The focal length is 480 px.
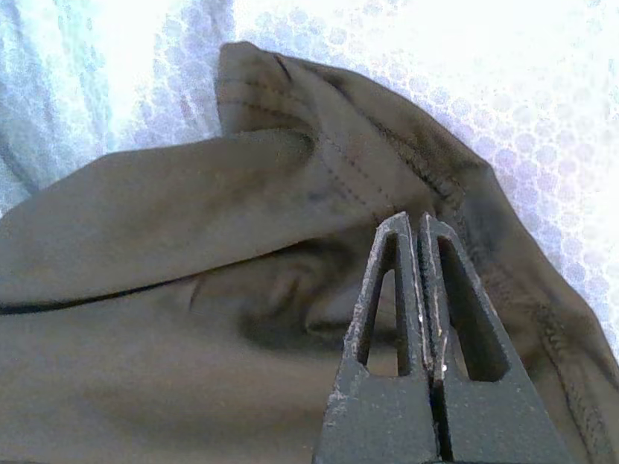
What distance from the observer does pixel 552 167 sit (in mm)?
164

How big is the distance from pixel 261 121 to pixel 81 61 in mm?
81

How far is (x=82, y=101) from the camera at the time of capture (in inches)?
7.91

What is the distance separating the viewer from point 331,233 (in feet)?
0.521

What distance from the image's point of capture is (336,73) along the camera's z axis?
16.5 centimetres

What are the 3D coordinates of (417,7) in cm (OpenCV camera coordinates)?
(3.9, -8.1, 17.2)

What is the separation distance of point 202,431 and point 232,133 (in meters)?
0.100

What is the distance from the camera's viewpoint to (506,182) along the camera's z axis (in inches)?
6.61

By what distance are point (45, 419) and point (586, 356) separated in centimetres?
17.8

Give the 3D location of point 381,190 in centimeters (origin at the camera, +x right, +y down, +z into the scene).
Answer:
(2.4, -1.3, 15.6)

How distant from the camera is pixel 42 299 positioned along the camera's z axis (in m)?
0.172

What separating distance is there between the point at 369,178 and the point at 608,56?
9.6cm

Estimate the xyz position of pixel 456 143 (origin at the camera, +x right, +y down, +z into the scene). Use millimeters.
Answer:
(49, -29, 155)

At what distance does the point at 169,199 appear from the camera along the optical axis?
0.164 m

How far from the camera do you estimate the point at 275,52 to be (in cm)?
16.9

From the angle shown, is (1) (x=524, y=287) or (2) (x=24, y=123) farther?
(2) (x=24, y=123)

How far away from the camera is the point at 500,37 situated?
0.165 meters

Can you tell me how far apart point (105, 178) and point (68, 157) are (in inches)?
1.99

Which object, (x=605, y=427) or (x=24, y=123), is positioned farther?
(x=24, y=123)

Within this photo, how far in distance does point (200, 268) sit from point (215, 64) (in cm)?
7.7
